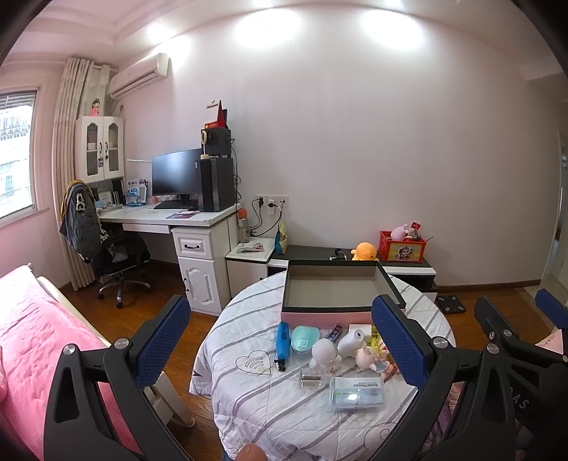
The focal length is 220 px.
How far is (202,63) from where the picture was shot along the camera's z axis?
1.440 metres

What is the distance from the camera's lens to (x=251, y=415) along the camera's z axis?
0.250m

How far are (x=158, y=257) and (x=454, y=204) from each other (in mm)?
2947

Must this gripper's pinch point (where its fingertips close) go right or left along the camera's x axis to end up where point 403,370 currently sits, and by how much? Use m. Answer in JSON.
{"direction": "right", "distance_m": 0.051}

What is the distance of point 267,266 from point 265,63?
1.590m

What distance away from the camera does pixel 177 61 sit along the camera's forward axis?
1464mm

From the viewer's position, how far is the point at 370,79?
1.248 meters

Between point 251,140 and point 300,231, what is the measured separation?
31.94 inches

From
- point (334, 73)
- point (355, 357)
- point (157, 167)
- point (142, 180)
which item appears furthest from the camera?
point (142, 180)

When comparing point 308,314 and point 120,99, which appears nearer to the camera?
point 308,314

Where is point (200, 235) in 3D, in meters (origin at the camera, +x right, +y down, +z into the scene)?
(-0.484, 0.011, 1.281)

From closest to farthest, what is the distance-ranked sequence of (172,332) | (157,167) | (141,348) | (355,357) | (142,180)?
1. (141,348)
2. (172,332)
3. (355,357)
4. (157,167)
5. (142,180)

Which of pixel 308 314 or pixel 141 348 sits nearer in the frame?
pixel 141 348

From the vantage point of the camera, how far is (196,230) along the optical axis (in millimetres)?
1275

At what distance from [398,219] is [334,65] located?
4.280 feet

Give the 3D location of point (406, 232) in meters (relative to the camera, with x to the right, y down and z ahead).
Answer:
(0.906, -0.005, 1.366)

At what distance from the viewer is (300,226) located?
1699mm

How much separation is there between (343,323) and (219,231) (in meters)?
1.114

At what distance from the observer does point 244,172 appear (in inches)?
65.59

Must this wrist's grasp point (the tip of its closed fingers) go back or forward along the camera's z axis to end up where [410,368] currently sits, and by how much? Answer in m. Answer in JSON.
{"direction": "back", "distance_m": 0.069}

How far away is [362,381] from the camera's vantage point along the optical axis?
10.56 inches

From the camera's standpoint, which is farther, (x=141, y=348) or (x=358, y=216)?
(x=358, y=216)

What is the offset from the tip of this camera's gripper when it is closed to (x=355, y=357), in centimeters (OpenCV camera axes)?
(13.3, 18.2, 19.1)

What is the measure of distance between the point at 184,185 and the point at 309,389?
5.536 feet

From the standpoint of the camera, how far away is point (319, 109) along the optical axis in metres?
1.410

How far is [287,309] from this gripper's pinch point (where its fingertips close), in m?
0.329

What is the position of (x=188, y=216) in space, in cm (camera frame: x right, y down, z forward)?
(-60.2, -11.0, 136.2)
